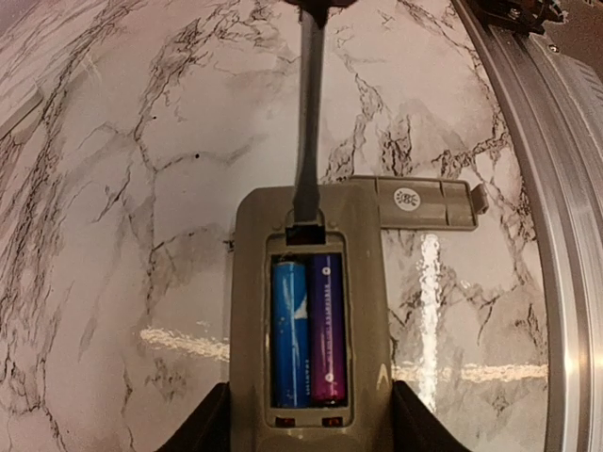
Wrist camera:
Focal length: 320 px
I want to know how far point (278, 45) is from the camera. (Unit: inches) Looks like 7.1 inches.
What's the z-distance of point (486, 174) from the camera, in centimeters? Approximately 13.3 centimeters.
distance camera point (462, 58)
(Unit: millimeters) It's roughly 174 millimeters from the lens.
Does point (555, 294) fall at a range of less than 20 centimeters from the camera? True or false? True.
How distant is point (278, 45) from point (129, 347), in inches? Roughly 7.4 inches.
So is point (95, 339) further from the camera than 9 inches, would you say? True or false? False.
